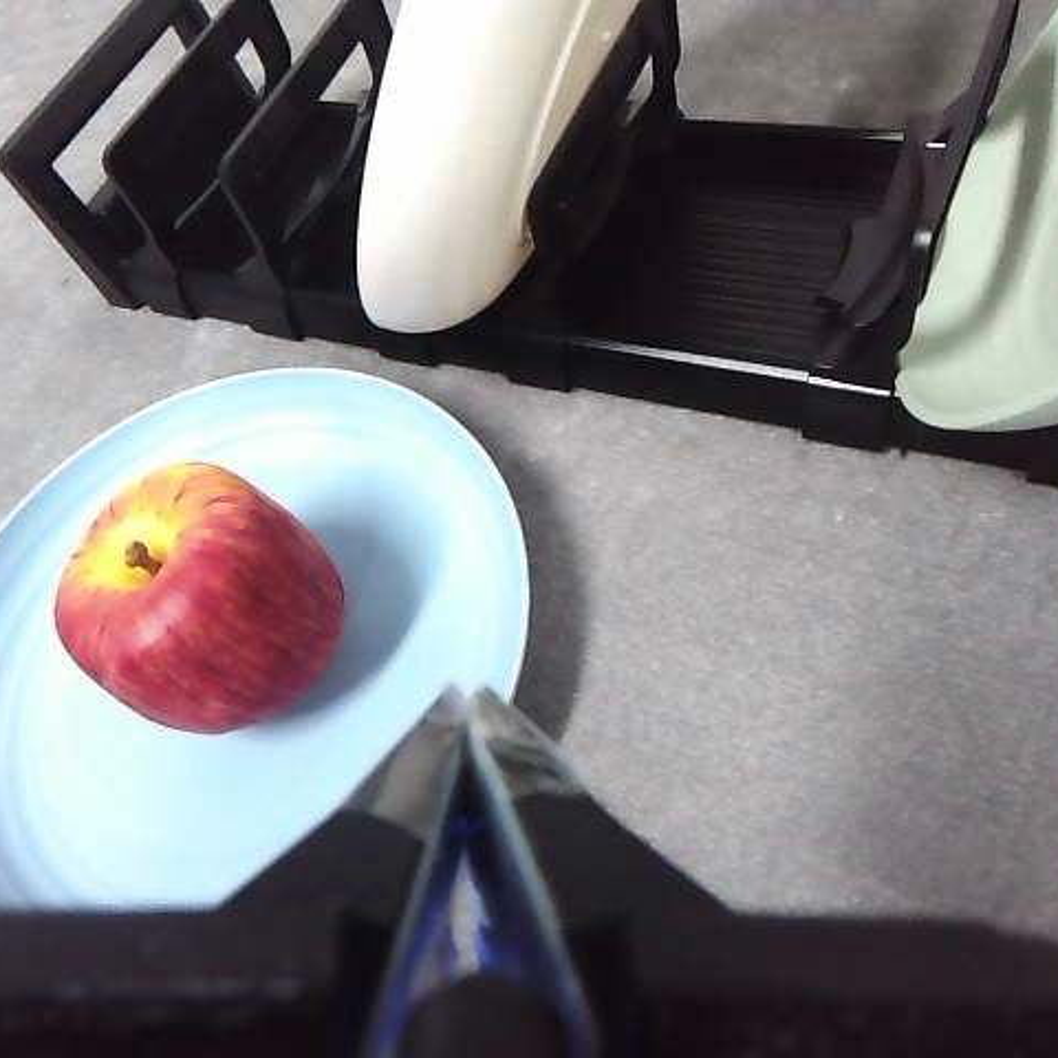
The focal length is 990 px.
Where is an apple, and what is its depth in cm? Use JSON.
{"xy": [197, 607], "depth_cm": 24.8}
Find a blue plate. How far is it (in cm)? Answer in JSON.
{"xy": [49, 799], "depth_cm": 30.4}
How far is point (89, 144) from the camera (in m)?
0.51
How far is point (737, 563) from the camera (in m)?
0.28
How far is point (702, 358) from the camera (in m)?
0.30
